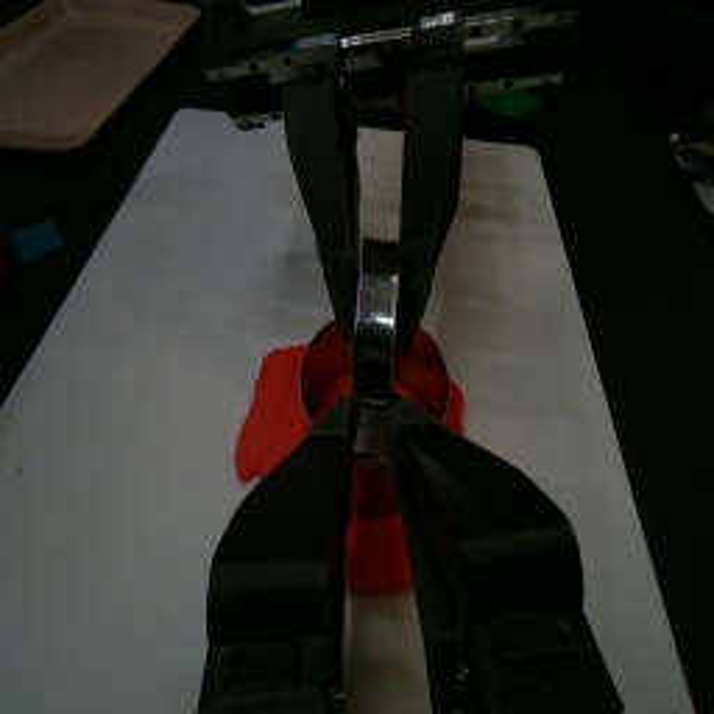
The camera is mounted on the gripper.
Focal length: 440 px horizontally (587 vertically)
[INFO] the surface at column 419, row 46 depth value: 14 centimeters
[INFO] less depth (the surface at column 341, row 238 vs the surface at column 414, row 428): the surface at column 414, row 428
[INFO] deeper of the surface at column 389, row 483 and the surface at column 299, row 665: the surface at column 389, row 483
